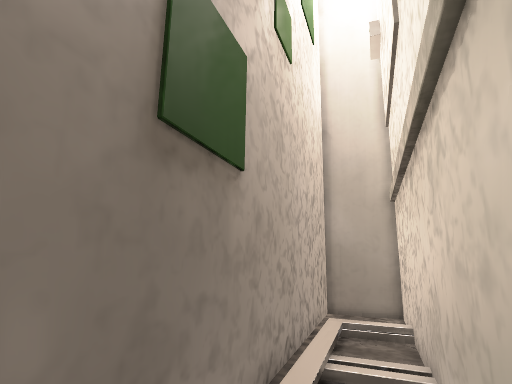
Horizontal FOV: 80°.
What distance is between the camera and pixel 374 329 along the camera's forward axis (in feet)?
2.424

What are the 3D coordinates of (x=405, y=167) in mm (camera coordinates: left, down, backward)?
(-312, -51, -633)

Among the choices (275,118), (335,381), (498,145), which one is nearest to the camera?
(498,145)

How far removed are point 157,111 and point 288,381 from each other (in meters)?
0.373

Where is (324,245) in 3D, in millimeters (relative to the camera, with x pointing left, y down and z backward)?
(-244, 191, -1081)

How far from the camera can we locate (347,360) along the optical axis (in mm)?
530

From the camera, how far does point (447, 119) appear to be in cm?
29.2

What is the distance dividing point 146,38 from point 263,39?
0.353 m

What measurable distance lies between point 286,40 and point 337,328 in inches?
26.61

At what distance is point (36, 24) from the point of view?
16.8 cm

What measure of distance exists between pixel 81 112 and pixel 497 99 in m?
0.253

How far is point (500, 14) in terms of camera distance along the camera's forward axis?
16.8 centimetres

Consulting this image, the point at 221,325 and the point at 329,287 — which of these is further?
the point at 329,287

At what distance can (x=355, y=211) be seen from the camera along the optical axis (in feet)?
3.565

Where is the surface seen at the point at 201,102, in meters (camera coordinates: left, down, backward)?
(0.058, -0.095, -0.321)

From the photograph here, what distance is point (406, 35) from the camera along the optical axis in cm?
52.3

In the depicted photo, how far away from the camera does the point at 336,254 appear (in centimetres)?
108.1

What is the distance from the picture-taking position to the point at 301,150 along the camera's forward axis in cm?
80.8

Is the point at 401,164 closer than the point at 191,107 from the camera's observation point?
No

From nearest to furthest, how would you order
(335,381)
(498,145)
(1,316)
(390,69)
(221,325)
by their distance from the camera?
(1,316)
(498,145)
(221,325)
(335,381)
(390,69)

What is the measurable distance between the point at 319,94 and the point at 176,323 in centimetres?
109.7

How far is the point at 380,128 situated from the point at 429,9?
35.39 inches

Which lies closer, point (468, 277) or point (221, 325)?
point (468, 277)
